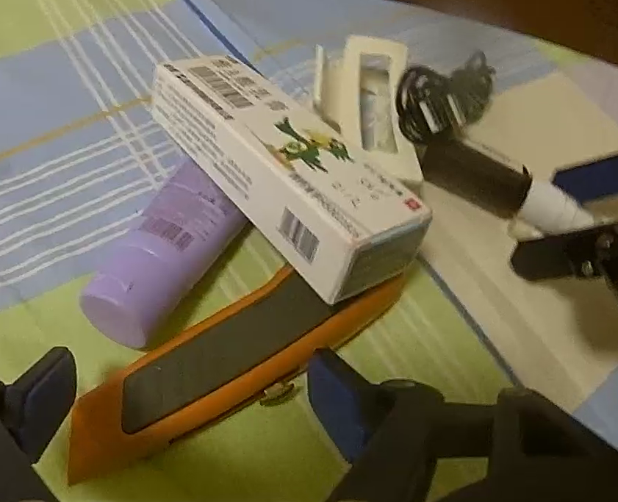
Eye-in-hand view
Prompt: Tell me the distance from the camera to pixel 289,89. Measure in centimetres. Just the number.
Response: 25.9

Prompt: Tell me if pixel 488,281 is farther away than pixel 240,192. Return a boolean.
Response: True

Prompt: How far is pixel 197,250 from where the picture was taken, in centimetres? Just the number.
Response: 18.2

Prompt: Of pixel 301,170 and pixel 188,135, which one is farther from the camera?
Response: pixel 188,135

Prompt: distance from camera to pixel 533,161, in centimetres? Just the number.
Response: 25.9

